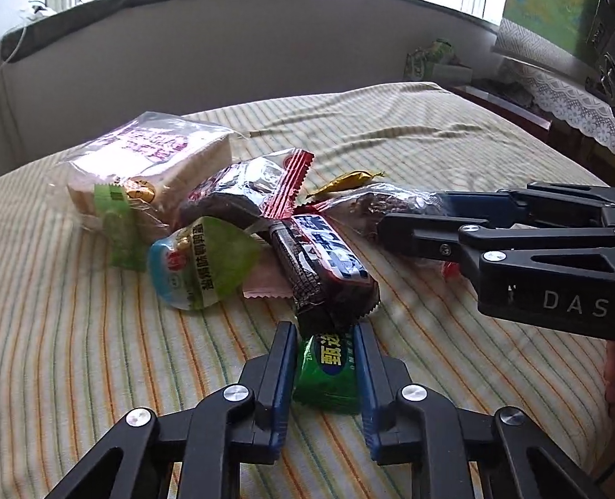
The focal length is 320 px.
Seen from the camera, pixel <414, 264> lies at a depth of 16 centimetres.
The distance from the camera to pixel <97, 426> is 9 centimetres.
Of pixel <267, 427> and pixel <102, 226>, the one farther from the camera is pixel <102, 226>.
Looking at pixel <538, 103> and pixel <271, 127>, the one further back is pixel <538, 103>.
